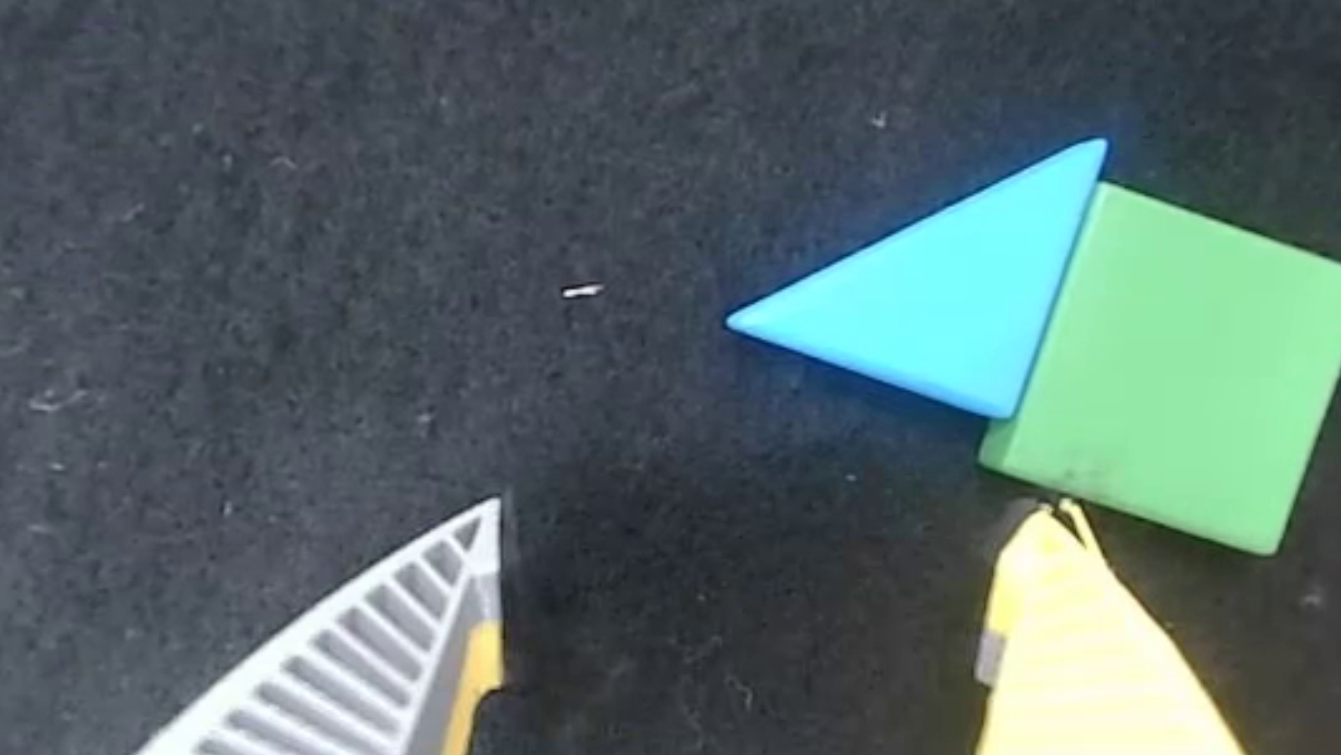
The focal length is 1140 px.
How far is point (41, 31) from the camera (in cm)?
12.9
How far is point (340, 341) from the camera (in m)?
0.13
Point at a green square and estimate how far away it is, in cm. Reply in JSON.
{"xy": [1196, 341], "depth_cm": 13.0}
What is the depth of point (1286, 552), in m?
0.14
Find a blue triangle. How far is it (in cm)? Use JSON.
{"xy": [939, 308], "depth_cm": 12.8}
